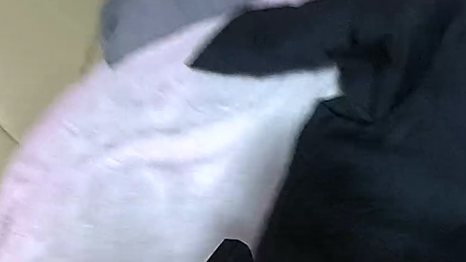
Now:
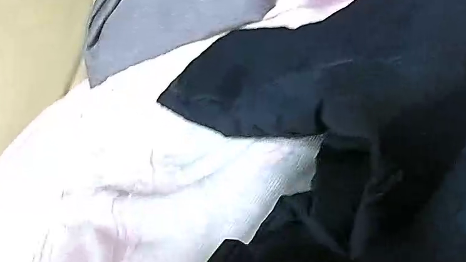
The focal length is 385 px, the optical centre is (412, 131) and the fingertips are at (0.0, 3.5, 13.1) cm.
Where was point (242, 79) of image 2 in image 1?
[265, 39]
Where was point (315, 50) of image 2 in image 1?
[318, 17]
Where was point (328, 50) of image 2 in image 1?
[327, 17]
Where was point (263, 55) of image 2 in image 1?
[275, 24]
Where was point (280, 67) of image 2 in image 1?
[291, 30]
